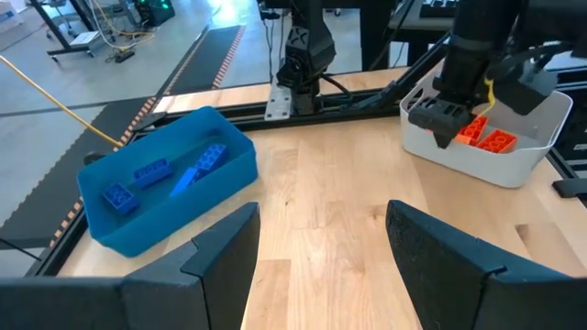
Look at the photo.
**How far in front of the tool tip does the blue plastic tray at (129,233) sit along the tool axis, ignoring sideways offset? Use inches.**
9.6 in.

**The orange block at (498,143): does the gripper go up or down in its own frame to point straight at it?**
Down.

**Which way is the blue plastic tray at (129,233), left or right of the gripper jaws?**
Left.

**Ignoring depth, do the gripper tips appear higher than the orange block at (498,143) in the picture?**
No.

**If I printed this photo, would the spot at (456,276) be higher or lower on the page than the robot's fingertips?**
Lower.

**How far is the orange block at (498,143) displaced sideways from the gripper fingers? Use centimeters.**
28.8 cm to the right.

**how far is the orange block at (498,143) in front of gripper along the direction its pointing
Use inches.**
12.9 in.

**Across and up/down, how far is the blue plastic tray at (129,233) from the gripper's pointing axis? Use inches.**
9.2 in to the left, then 6.3 in down.

